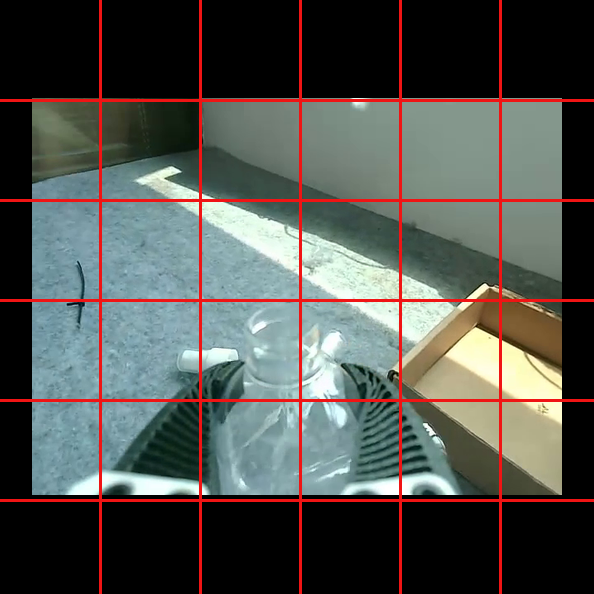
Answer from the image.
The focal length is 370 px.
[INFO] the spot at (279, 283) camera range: 37.8 cm.
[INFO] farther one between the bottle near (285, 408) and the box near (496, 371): The box.
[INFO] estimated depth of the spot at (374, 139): 48.8 cm.
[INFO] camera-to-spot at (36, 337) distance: 30.2 cm.
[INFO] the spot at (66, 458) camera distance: 22.4 cm.
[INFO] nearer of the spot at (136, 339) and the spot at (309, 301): The spot at (136, 339).
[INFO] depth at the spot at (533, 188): 39.1 cm.
